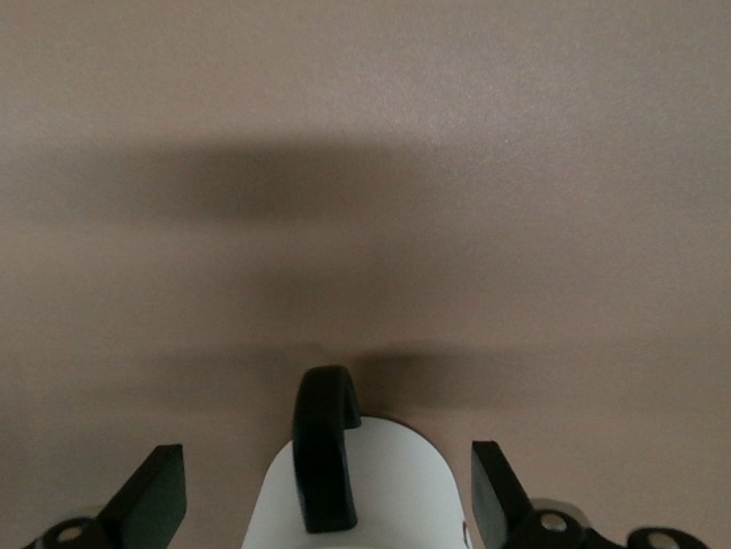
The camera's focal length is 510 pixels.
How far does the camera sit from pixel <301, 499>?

152 mm.

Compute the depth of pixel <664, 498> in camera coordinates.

232 mm.

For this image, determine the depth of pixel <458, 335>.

215 mm.

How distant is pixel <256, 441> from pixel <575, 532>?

157 mm.

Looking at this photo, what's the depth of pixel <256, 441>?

229 mm.

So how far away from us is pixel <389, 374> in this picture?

220 mm.

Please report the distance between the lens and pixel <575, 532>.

103 mm.

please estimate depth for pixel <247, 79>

191 mm.

